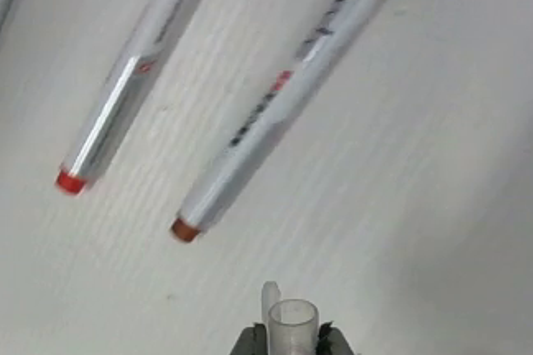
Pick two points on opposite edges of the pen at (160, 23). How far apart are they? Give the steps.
Physical size: about 1.2 cm
Endpoints: (144, 14), (180, 34)
Size in pixels = sqrt((180 - 144)^2 + (34 - 14)^2) = 41 px
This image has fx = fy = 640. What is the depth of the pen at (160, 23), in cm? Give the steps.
Depth = focal length * physical size / size in pixels = 640 * 1.2 / 41 = 18.7 cm
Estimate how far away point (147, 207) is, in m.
0.22
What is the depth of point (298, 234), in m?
0.22
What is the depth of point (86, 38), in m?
0.21
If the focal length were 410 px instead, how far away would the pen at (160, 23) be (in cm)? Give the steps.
Depth = focal length * physical size / size in pixels = 410 * 1.2 / 41 = 12.0 cm
